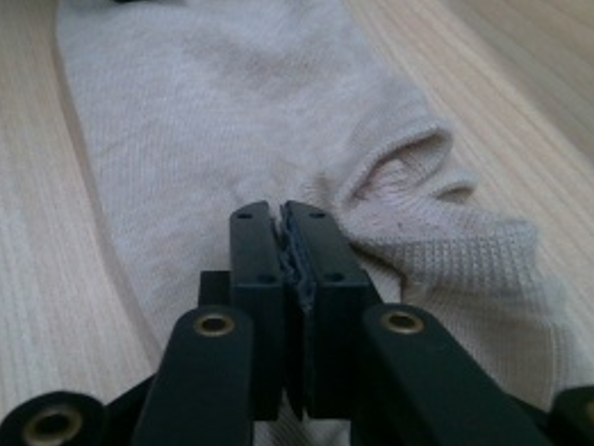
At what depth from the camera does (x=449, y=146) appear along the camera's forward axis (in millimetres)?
115

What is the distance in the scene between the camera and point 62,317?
109 mm

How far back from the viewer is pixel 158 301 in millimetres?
103

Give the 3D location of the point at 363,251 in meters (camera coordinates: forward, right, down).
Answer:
(0.103, 0.013, 0.006)

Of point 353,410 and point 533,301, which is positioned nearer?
point 353,410

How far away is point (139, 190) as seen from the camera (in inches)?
4.19

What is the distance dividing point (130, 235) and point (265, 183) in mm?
32

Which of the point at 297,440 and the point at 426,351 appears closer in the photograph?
the point at 426,351

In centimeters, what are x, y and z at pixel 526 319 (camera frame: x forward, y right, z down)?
(9.6, 4.1, 1.7)

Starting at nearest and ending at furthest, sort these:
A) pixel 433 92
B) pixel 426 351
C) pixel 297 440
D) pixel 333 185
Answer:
pixel 426 351 < pixel 297 440 < pixel 333 185 < pixel 433 92

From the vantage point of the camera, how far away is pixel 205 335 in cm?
6.3

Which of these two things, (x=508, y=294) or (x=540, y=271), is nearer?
(x=508, y=294)

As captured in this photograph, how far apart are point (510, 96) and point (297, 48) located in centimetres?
6.3

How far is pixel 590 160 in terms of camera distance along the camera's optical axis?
0.452ft

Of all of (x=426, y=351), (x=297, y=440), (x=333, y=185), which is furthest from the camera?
(x=333, y=185)

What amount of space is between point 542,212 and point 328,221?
70 mm

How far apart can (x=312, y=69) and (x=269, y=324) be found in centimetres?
7.8

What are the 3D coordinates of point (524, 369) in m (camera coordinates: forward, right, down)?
(0.098, 0.041, 0.027)

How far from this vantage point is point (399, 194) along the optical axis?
0.107 m

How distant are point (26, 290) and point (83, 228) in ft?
0.065

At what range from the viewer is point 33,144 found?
128 mm

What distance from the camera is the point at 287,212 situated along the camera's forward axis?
0.090m

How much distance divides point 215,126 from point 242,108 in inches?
0.40
